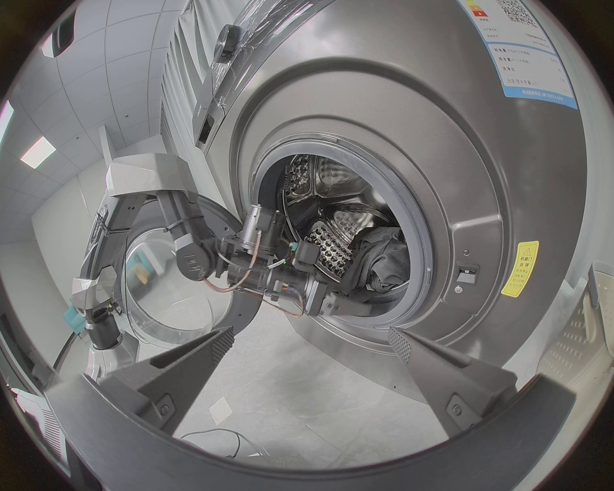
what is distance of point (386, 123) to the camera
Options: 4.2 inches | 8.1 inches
4.2 inches
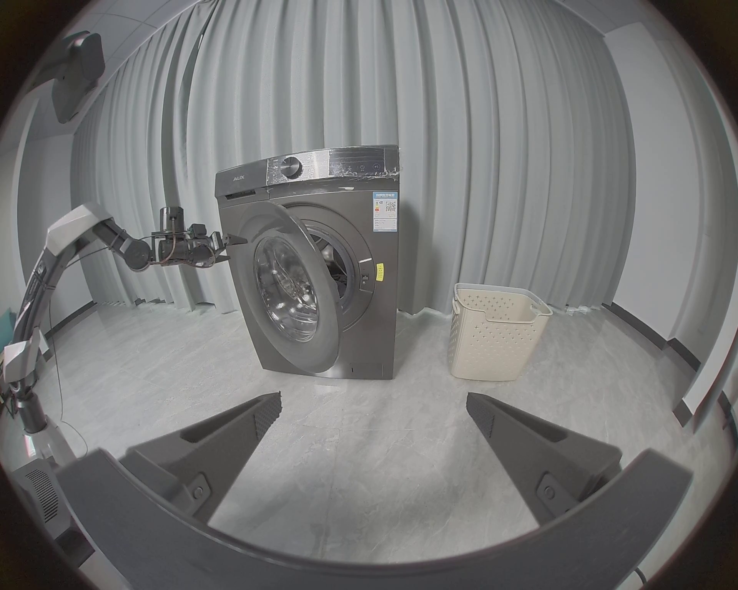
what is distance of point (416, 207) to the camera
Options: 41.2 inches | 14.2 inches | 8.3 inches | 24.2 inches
41.2 inches
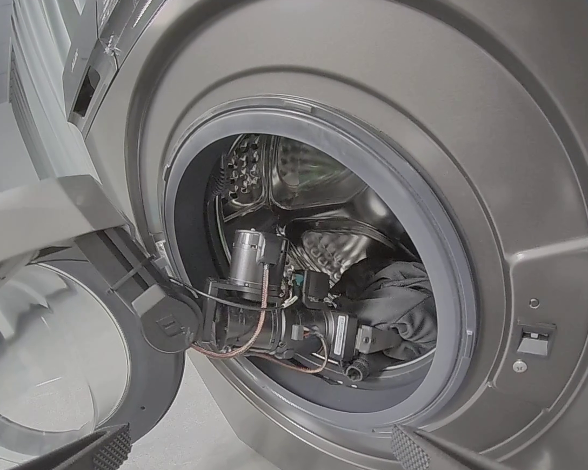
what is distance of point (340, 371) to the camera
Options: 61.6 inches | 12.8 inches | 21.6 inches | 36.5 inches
12.8 inches
